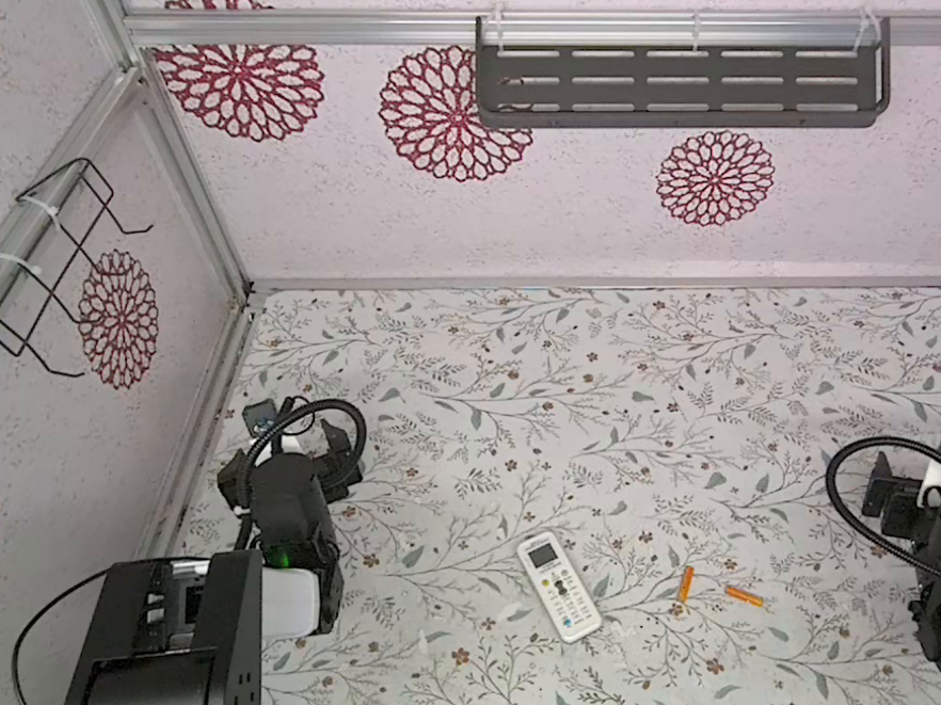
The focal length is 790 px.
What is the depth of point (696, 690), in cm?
85.3
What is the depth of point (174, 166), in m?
1.07
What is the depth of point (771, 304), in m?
1.21
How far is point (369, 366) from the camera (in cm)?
113.6
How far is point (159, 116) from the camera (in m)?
1.02
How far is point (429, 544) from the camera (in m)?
0.96
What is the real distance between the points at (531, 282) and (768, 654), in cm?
65.5
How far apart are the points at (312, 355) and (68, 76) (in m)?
0.45
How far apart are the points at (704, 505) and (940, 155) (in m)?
0.60
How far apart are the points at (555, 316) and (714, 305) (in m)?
0.24
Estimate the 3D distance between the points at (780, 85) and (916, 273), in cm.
47.9
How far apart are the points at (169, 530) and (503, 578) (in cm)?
43.4
